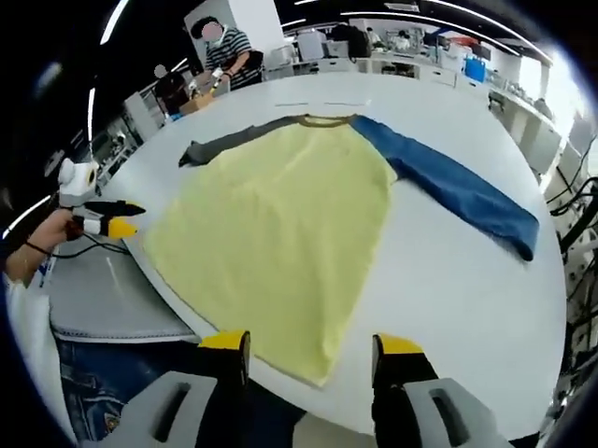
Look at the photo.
### Between the white round table at (439, 271) and the yellow-bodied long-sleeved shirt at (279, 224), how far is it?
roughly 17.9 cm

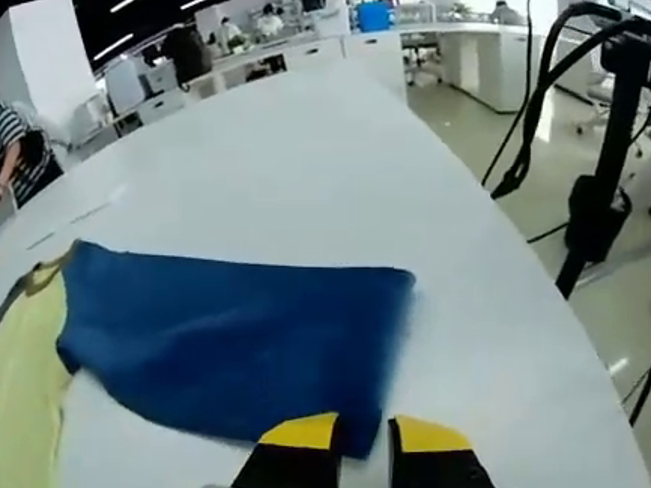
### Between the point at (316, 179) and the blue sleeve at (242, 329), how far is it?
roughly 16.6 cm

